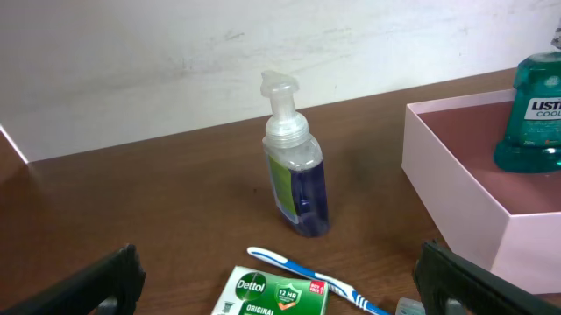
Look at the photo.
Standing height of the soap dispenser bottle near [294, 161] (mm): 171
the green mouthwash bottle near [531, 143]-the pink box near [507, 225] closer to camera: pink box
